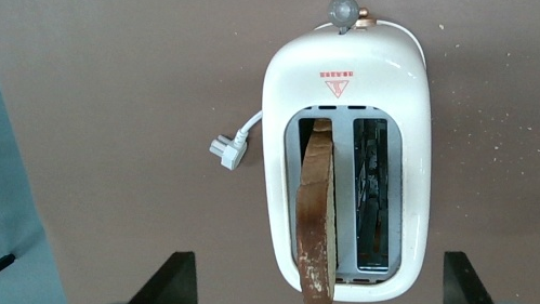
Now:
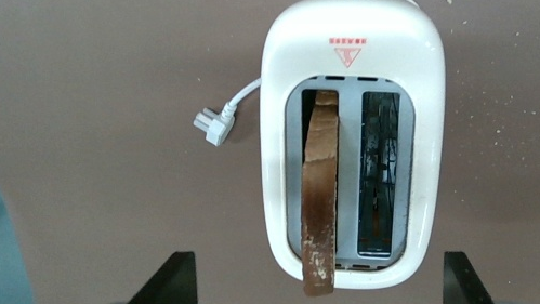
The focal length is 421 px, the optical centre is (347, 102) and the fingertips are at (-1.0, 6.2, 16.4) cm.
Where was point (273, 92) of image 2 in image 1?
[273, 122]
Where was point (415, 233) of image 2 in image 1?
[408, 247]
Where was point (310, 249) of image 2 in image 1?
[305, 264]
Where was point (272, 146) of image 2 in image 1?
[274, 170]
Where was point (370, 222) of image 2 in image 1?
[372, 238]
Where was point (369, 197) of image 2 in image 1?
[371, 214]
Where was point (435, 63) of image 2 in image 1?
[418, 90]
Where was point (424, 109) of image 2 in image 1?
[410, 133]
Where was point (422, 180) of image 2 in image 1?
[412, 198]
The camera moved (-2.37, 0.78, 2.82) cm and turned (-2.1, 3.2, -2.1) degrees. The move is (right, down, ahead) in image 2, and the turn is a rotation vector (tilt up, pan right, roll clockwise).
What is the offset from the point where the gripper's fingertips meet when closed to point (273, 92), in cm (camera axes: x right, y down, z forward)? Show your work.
Match in image 1: (273, 122)
Lens distortion: small
Without the rotation = (273, 122) rotated by (2.1, -3.2, 2.1) degrees = (248, 104)
Shift in x = 248 - 273 = -25 px
Pixels from centre = 248 - 347 = -99 px
Depth = (focal length * move right - pixels from centre * move ahead) / shift = (421 * (-2.37) - (-99) * 2.82) / (-25) = (-997.77 - (-279.18)) / (-25) = -718.59 / (-25) = 28.7 cm
Right of the camera = (x - centre x) * depth / focal length = (273 - 347) * 28.7 / 421 = -5.0 cm
Down from the camera = (y - centre y) * depth / focal length = (92 - 102) * 28.7 / 421 = -0.7 cm
From the fingertips = (right, down, depth) - fingertips = (-5.0, -0.7, 28.7) - (-1.0, 6.2, 16.4) = (-4.0, -6.9, 12.3) cm
Between the fingers? no
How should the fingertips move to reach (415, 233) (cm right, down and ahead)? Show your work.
Match in image 1: (408, 247)
Lens distortion: small
Without the rotation = (408, 247) rotated by (2.1, -3.2, 2.1) degrees = (379, 231)
Shift in x = 379 - 415 = -36 px
Pixels from centre = 379 - 347 = 32 px
Depth = (focal length * move right - pixels from centre * move ahead) / shift = (421 * (-2.37) - 32 * 2.82) / (-36) = (-997.77 - 90.24) / (-36) = -1088.01 / (-36) = 30.2 cm
Right of the camera = (x - centre x) * depth / focal length = (415 - 347) * 30.2 / 421 = 4.9 cm
Down from the camera = (y - centre y) * depth / focal length = (233 - 102) * 30.2 / 421 = 9.4 cm
From the fingertips = (right, down, depth) - fingertips = (4.9, 9.4, 30.2) - (-1.0, 6.2, 16.4) = (5.9, 3.2, 13.8) cm
Between the fingers? no
